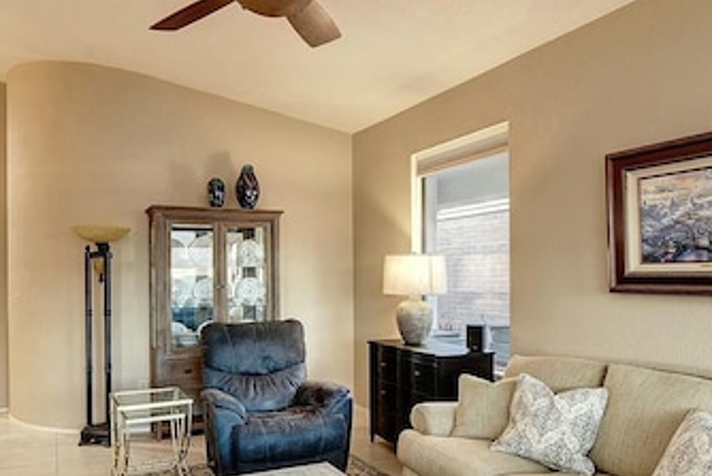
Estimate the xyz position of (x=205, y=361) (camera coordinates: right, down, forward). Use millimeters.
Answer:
(-1077, 884, 3996)

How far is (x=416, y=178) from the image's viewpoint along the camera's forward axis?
5034 mm

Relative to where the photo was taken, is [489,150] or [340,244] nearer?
[489,150]

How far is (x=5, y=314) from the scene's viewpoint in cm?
555

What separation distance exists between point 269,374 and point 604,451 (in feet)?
7.33

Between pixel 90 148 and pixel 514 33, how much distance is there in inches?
138

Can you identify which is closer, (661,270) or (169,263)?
(661,270)

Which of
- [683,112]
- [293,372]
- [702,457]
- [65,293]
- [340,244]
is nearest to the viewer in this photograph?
[702,457]

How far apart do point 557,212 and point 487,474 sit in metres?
1.70

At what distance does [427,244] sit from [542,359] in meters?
1.85

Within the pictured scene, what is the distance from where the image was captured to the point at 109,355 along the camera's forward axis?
186 inches

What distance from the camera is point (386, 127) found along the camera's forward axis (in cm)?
541

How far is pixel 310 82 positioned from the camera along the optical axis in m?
4.83

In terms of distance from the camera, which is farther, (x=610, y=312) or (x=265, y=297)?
(x=265, y=297)

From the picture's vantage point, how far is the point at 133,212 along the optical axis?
5.07 metres

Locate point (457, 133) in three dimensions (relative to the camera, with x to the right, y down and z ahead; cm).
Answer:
(71, -74, 450)

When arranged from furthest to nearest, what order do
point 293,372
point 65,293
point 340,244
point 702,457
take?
point 340,244
point 65,293
point 293,372
point 702,457

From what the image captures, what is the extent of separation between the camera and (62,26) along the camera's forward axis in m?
4.32

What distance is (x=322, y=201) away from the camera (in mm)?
5810

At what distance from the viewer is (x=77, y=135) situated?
4992 mm

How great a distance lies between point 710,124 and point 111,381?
453 cm

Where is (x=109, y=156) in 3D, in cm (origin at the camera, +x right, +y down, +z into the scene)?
(-217, -70, 505)

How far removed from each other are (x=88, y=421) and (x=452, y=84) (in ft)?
13.2
